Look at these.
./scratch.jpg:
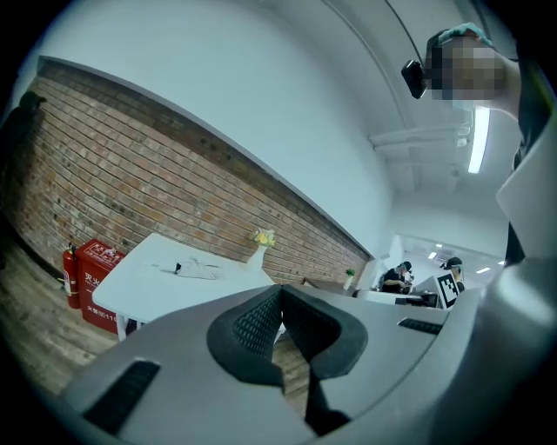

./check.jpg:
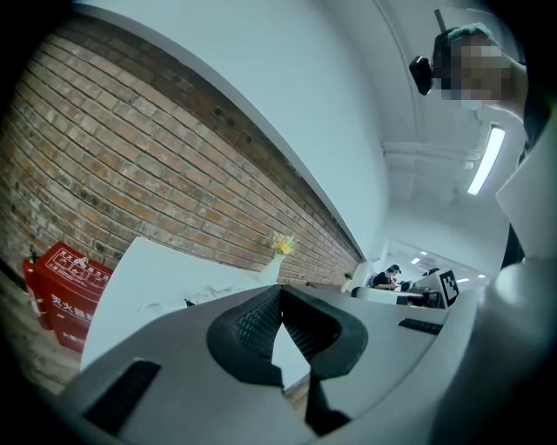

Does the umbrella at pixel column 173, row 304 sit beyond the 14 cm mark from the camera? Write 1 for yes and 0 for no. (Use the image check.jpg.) 1
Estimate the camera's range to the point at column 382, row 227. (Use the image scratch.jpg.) 217 cm.
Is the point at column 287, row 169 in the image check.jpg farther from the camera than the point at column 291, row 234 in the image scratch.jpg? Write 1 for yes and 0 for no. 0
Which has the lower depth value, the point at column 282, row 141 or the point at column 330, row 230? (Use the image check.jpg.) The point at column 282, row 141.
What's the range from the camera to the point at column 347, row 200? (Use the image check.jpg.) 104 cm.
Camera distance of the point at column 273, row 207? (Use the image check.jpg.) 77 cm.
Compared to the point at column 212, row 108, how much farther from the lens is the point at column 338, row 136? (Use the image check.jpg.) 34 cm.
